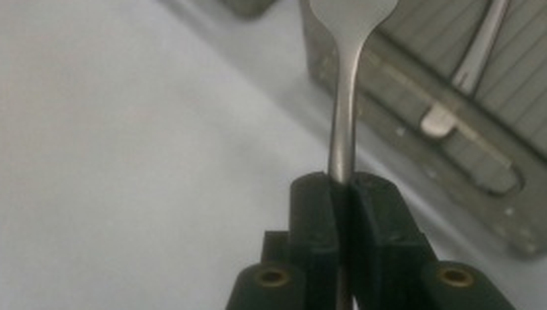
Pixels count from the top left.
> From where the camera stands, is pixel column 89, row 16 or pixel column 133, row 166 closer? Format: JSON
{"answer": "pixel column 133, row 166"}
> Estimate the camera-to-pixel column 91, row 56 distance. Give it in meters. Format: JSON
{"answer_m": 0.260}
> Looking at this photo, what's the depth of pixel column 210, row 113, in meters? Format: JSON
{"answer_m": 0.236}
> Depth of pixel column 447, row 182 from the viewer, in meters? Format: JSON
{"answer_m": 0.192}
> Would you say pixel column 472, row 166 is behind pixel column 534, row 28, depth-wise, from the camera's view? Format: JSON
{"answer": false}
